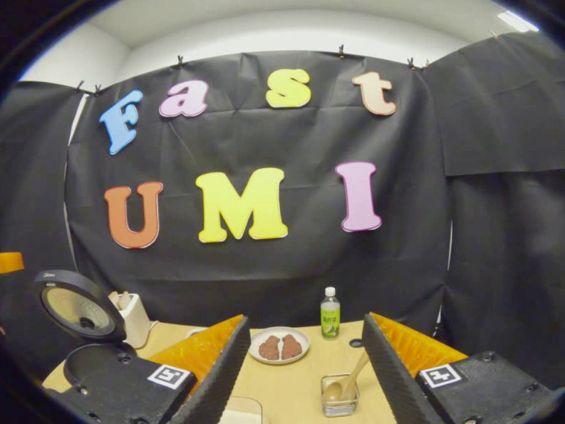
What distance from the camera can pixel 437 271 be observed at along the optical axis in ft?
2.76

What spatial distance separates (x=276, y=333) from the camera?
67.3cm

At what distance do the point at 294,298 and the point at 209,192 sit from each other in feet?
1.92

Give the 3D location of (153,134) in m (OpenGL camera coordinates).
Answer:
(-0.574, 0.400, -0.839)

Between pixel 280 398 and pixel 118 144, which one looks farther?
pixel 118 144

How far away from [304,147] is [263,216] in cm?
35.8

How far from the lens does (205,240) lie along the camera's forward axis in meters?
0.87

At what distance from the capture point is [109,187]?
2.562 ft

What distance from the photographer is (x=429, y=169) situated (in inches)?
33.82

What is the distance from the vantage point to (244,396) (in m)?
0.38

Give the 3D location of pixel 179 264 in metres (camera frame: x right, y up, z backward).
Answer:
(-0.426, -0.237, -0.848)

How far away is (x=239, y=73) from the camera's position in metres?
0.89

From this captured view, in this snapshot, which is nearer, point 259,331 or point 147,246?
point 259,331

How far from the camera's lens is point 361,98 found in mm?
902

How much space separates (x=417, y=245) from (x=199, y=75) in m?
1.37

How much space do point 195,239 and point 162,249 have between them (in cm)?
16.3

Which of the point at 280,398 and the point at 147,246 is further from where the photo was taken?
the point at 147,246

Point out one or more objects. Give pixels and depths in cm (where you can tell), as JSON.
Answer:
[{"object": "white toaster", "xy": [130, 318], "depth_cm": 55.3}, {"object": "wooden table", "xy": [297, 410]}, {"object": "green bottle", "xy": [329, 314], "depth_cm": 61.5}, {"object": "small clear chopstick holder", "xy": [339, 404]}, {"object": "cooker", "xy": [87, 361]}]
